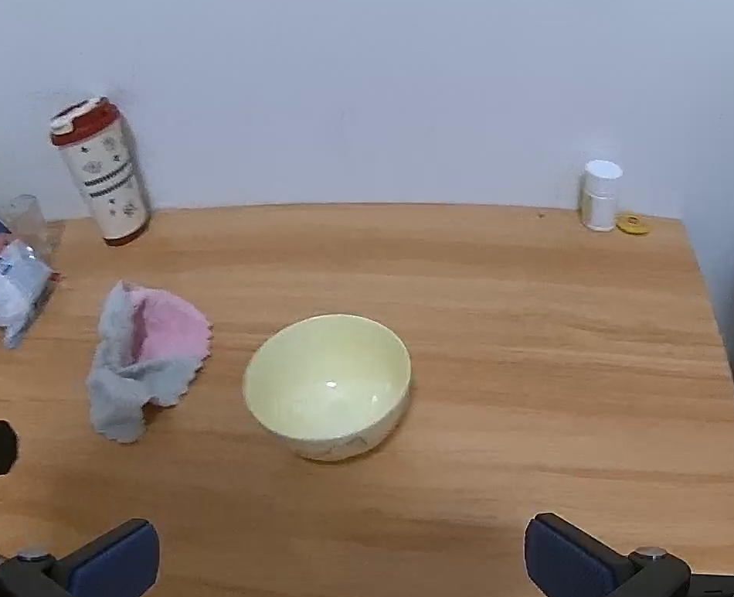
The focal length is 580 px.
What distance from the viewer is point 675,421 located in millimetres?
388

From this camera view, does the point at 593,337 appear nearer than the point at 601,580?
No

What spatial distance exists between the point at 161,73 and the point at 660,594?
65.1cm

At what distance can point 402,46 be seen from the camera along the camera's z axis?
524mm

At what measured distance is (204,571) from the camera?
345 mm

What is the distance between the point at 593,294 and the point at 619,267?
0.053 metres

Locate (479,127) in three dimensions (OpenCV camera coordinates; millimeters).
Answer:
(114, -177, 569)

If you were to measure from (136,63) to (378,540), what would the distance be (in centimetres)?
55.1

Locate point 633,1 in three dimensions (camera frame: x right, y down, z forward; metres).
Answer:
(0.240, -0.280, 0.437)

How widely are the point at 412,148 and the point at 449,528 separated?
0.397 metres

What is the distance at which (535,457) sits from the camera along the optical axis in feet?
1.259

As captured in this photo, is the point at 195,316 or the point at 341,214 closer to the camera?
the point at 195,316

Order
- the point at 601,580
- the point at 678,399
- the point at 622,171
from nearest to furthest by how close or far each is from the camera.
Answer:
the point at 601,580
the point at 678,399
the point at 622,171

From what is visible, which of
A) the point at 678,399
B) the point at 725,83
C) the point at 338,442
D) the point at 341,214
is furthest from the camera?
the point at 341,214

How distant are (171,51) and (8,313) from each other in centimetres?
33.7

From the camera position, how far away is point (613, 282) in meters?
0.513

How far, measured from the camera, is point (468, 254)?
0.570 meters

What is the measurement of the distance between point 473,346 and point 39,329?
465mm

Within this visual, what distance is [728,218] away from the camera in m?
0.555

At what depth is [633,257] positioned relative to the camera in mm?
538

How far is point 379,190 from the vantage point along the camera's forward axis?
0.646 meters

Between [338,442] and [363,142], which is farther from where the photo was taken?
[363,142]

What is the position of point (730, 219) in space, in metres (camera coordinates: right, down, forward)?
(0.408, -0.104, 0.556)
